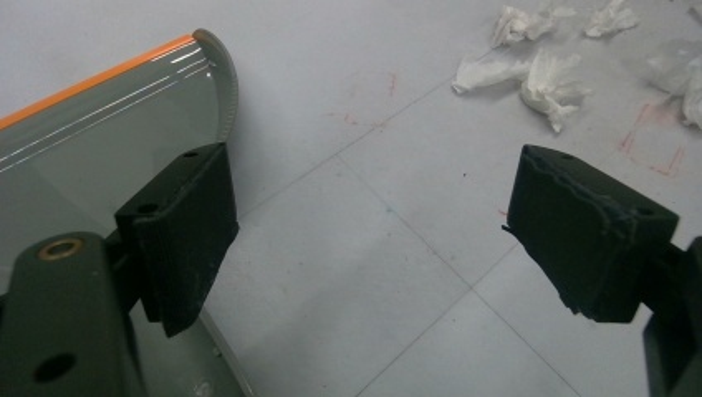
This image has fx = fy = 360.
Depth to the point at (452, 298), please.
Approximately 0.150 m.

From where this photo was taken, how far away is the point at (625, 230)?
Approximately 0.068 m.

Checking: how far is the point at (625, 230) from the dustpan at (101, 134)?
Approximately 0.237 m.

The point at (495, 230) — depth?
Approximately 0.164 m.

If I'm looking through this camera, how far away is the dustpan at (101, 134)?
Approximately 0.200 m.

